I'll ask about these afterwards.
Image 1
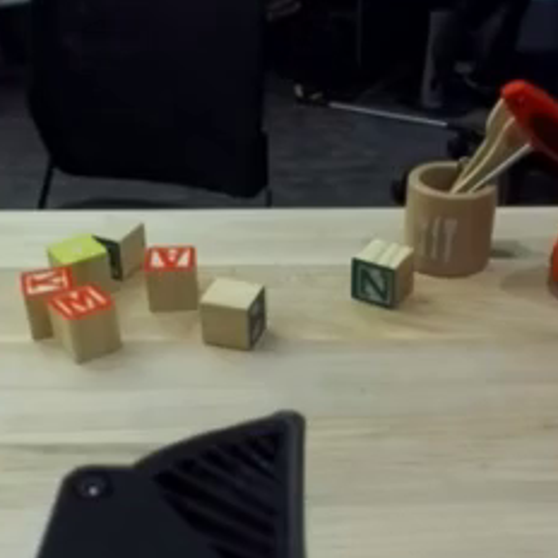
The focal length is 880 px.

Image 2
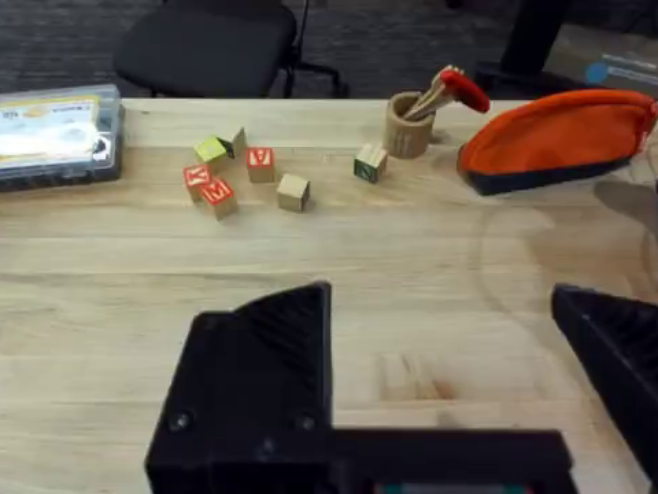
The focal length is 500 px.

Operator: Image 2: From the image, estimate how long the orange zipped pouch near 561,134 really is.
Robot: 23.1 centimetres
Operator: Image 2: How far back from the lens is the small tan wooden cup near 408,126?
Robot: 58.5 centimetres
